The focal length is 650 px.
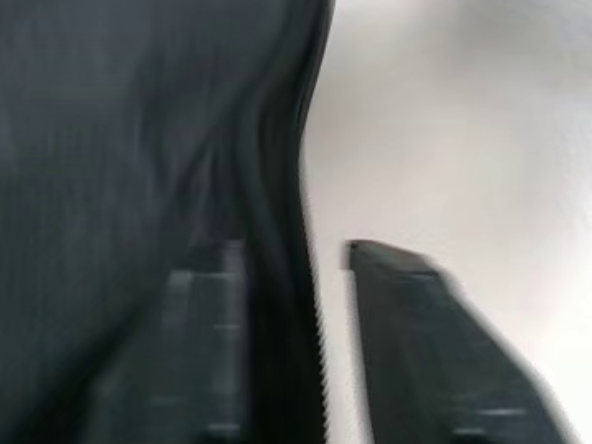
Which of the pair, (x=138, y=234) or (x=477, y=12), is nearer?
(x=138, y=234)

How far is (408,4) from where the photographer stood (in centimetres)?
22.7

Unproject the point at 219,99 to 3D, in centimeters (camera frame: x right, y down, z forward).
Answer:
(-1.5, -2.3, 12.2)

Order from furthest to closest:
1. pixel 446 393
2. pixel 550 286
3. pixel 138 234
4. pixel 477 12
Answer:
pixel 477 12 > pixel 550 286 > pixel 138 234 > pixel 446 393

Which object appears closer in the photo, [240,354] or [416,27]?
[240,354]

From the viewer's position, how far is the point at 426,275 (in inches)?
3.20

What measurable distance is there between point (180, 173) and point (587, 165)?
0.452ft

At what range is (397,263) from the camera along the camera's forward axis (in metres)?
0.085

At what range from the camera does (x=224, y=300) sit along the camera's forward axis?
0.070 metres

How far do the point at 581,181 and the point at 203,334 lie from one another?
158mm

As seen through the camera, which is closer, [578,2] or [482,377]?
[482,377]

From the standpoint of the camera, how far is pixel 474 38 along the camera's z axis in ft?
0.735

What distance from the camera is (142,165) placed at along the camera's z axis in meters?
0.110

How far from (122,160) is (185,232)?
0.020 metres

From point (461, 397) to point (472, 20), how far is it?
0.635 ft

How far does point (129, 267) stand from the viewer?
3.82 inches

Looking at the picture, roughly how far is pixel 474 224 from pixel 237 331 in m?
0.121

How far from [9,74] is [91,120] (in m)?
0.020

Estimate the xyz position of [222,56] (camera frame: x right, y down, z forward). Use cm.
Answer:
(-1.5, -3.4, 13.0)

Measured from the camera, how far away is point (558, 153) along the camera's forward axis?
198 mm

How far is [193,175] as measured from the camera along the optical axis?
0.358ft

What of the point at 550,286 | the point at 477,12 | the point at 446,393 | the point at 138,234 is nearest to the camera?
the point at 446,393

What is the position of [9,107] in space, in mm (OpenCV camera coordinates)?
(-52, -21, 113)
